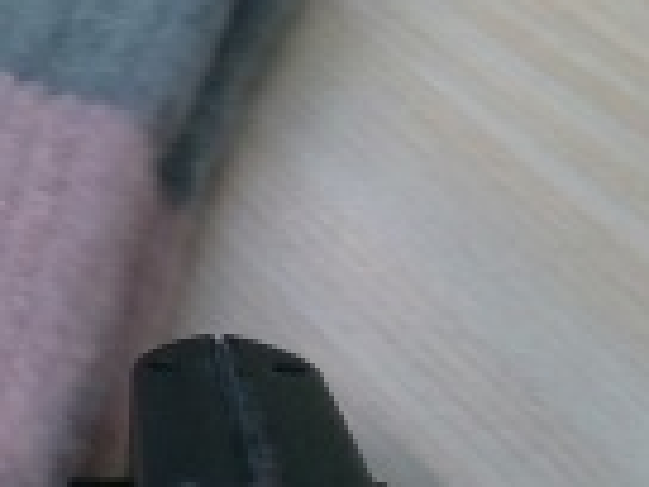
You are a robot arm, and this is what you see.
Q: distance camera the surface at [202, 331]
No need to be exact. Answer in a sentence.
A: Relative to the camera, the surface at [202, 331] sits at a depth of 13 centimeters.
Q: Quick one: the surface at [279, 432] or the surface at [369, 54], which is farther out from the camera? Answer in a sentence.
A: Given the surface at [369, 54] and the surface at [279, 432], the farther one from the lens is the surface at [369, 54].
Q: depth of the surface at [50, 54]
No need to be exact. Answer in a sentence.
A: The camera is separated from the surface at [50, 54] by 13 centimeters.
